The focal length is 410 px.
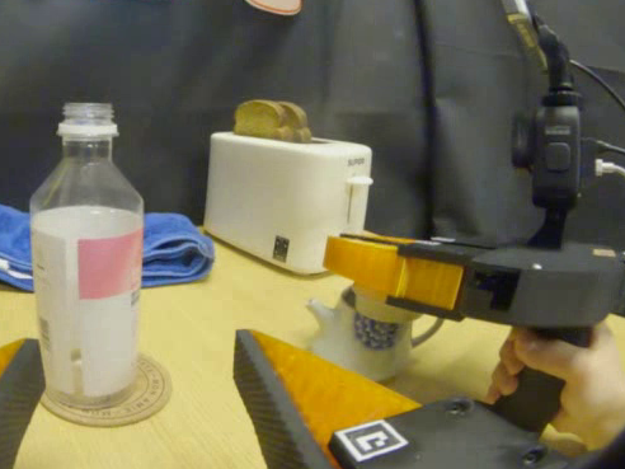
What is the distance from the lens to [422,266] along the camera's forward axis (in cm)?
22.9

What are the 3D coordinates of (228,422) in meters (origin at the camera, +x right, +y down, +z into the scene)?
(-0.040, 0.142, 0.242)

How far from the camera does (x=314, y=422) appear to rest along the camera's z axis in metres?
0.103

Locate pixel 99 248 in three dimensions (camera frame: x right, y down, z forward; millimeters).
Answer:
(-98, 10, 170)

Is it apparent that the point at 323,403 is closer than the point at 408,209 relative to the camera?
Yes

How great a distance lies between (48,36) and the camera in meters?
0.368

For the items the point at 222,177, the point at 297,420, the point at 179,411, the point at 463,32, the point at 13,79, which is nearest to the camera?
the point at 297,420

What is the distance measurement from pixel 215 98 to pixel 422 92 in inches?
18.19

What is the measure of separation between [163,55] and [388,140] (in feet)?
1.488

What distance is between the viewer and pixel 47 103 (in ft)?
1.297

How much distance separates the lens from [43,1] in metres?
0.348

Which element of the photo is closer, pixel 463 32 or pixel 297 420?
pixel 297 420

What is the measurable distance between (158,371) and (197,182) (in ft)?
1.209

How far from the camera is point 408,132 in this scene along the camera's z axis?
2.575ft

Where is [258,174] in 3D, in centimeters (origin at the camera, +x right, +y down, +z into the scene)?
(-6.6, -8.3, 49.1)

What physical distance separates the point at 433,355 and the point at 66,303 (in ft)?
1.026

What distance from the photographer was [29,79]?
1.214 ft

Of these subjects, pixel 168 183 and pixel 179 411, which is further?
pixel 168 183

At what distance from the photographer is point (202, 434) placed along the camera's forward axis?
8.87 inches

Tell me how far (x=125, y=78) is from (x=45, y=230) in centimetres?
39.5

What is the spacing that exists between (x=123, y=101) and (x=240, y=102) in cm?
18.2

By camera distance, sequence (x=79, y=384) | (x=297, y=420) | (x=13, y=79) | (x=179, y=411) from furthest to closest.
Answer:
(x=13, y=79) > (x=179, y=411) > (x=79, y=384) > (x=297, y=420)

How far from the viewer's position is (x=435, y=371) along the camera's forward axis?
327mm
